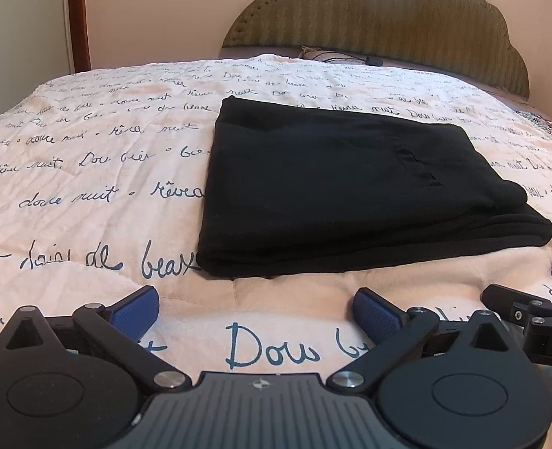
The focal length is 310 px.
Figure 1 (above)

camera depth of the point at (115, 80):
51 centimeters
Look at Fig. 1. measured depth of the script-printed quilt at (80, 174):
23 centimeters
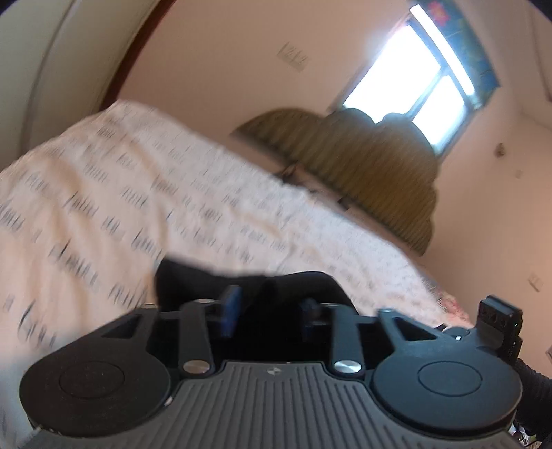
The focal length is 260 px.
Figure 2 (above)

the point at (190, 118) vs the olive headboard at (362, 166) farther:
the olive headboard at (362, 166)
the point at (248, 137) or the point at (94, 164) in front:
the point at (94, 164)
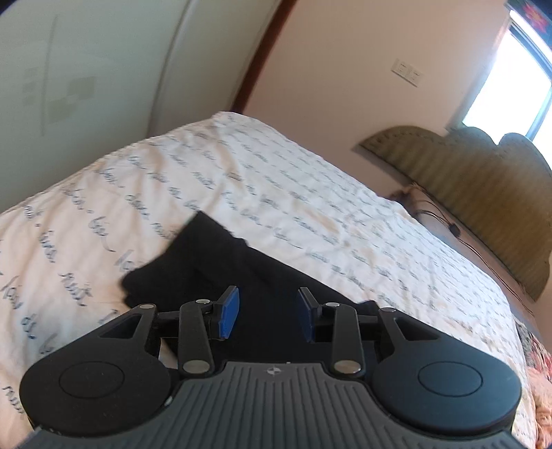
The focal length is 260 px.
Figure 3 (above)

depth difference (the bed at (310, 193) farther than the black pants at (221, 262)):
25 centimeters
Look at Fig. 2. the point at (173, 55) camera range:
108 centimeters
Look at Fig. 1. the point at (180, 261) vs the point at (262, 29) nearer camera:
the point at (180, 261)
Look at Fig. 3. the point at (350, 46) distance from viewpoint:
113 centimeters
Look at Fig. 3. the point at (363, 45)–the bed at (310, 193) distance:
119 centimeters
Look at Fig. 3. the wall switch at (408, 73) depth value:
110 centimeters
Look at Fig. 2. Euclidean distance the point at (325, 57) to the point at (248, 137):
69 centimeters
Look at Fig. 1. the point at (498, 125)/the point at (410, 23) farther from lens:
the point at (410, 23)
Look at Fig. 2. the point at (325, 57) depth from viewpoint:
125 centimeters
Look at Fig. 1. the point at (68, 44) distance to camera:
109 centimeters
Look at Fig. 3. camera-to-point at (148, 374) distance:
5 centimeters
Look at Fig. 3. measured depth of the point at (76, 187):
28 centimeters
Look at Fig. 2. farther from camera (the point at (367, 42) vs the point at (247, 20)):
the point at (367, 42)
